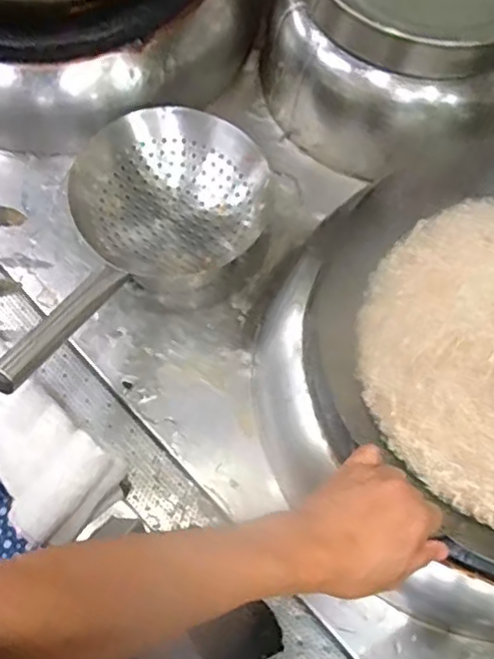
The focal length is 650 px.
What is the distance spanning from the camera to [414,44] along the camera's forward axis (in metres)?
0.873

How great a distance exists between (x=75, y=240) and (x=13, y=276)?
0.093m

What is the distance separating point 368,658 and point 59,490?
369mm

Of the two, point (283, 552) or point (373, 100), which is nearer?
point (283, 552)

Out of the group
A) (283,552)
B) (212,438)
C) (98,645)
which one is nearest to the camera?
(98,645)

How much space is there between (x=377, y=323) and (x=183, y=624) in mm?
399

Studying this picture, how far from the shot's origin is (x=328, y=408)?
25.36 inches

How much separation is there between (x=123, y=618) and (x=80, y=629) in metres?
0.026

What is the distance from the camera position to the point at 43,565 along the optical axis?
1.162 feet

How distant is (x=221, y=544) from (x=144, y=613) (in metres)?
0.068

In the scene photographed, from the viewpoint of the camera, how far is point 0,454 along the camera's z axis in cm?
65.6

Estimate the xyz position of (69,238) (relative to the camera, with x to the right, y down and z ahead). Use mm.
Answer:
(-235, -113, 848)

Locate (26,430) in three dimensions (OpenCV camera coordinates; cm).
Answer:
(-24.1, 11.2, 67.2)

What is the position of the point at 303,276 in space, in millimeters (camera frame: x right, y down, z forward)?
(58, -52, 738)

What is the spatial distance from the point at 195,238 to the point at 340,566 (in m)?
0.493

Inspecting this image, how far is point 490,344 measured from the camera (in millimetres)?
695

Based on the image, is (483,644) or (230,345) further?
(230,345)

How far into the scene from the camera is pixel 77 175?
2.605 feet

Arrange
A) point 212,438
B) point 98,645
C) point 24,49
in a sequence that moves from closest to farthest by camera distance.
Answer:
point 98,645 < point 212,438 < point 24,49

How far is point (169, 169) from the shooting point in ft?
2.821

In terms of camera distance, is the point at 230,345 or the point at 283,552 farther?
the point at 230,345

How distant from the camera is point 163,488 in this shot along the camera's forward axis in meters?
0.714

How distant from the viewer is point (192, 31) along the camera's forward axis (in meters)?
0.914
